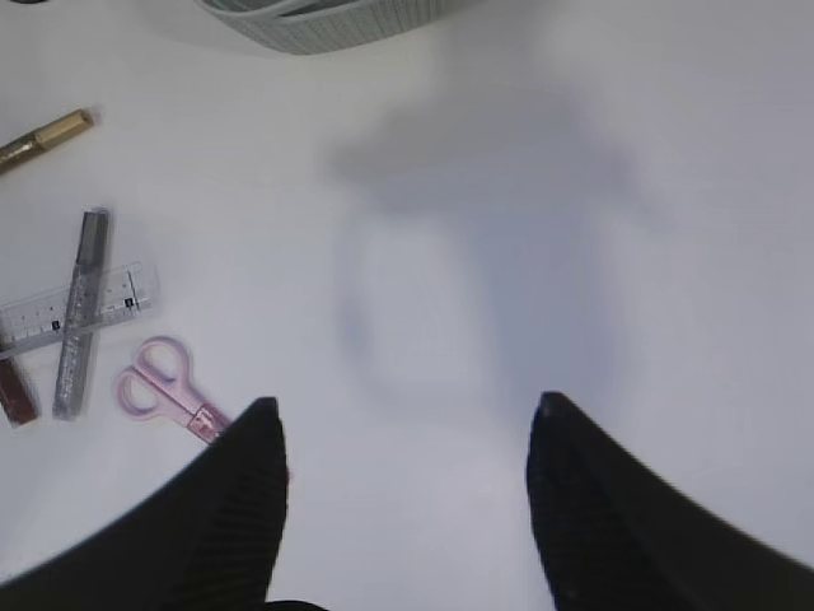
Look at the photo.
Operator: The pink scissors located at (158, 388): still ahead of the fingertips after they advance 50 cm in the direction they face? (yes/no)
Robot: no
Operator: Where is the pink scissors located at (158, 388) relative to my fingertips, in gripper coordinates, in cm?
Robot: left by 14.9 / down by 14.9 / forward by 23.3
